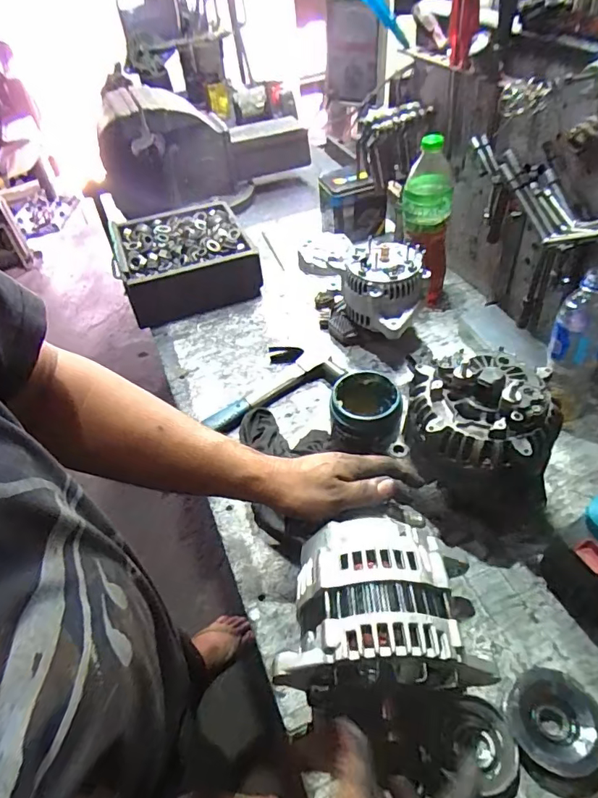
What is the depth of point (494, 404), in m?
0.488
